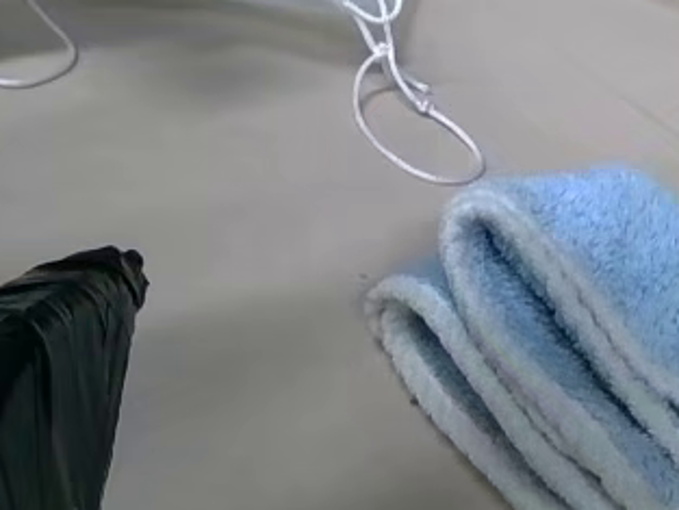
Of the two, the spot at (306,287) and the spot at (389,487), the farther is the spot at (306,287).
